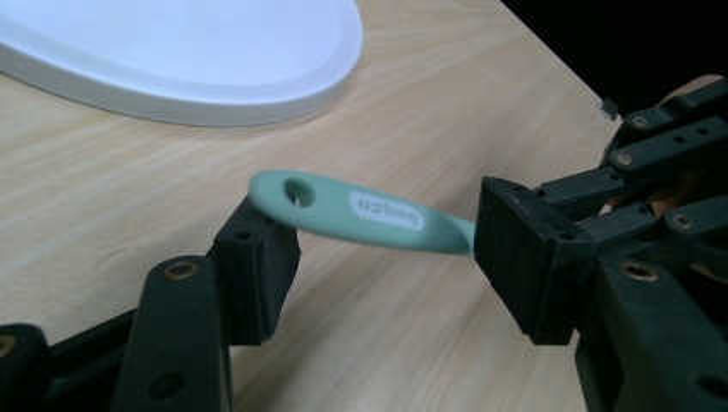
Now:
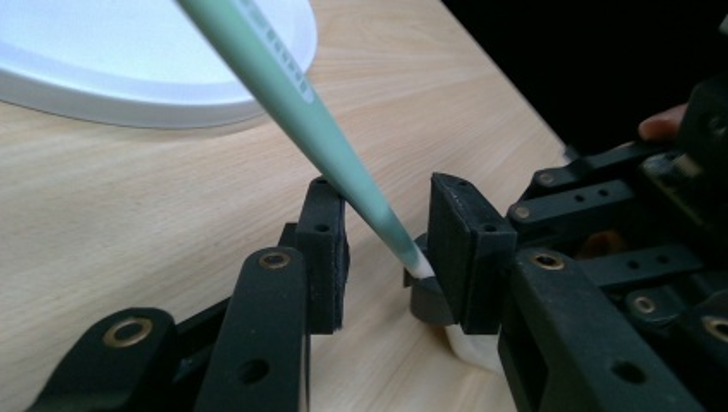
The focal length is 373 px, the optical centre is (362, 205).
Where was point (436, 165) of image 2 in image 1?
[482, 133]
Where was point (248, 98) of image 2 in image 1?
[317, 90]
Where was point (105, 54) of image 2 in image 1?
[202, 67]
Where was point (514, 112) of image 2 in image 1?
[548, 70]
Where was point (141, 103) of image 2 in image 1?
[238, 107]
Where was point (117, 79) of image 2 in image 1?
[216, 88]
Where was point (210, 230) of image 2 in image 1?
hidden
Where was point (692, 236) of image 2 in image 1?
out of view
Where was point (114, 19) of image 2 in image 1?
[201, 35]
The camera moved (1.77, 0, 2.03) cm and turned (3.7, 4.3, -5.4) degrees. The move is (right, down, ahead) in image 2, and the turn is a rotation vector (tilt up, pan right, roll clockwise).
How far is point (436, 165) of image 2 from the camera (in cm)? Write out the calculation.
In image 1: (482, 133)
Lens distortion: small
Without the rotation = (482, 133) rotated by (-3.7, -4.3, 5.4) degrees = (456, 169)
Disparity in x = 456 − 436 = 20 px
Pixels from centre = 456 − 362 = 94 px
Depth = (focal length × move right − pixels from centre × move ahead) / disparity = (373 × 1.77 − 94 × 2.03) / 20 = (660.21 − 190.82) / 20 = 469.39 / 20 = 23.5 cm
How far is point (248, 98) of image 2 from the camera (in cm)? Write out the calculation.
In image 1: (317, 90)
Lens distortion: small
Without the rotation = (317, 90) rotated by (-3.7, -4.3, 5.4) degrees = (299, 110)
Disparity in x = 299 − 248 = 51 px
Pixels from centre = 299 − 362 = -63 px
Depth = (focal length × move right − pixels from centre × move ahead) / disparity = (373 × 1.77 − (-63) × 2.03) / 51 = (660.21 − (-127.89)) / 51 = 788.1 / 51 = 15.5 cm
